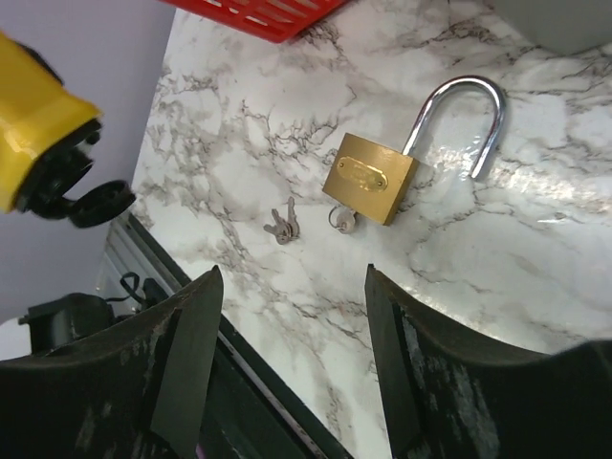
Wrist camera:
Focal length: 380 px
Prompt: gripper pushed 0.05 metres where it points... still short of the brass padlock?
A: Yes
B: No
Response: A: Yes

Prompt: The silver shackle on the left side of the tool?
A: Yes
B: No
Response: B: No

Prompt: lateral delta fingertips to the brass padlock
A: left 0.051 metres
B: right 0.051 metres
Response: B: right 0.051 metres

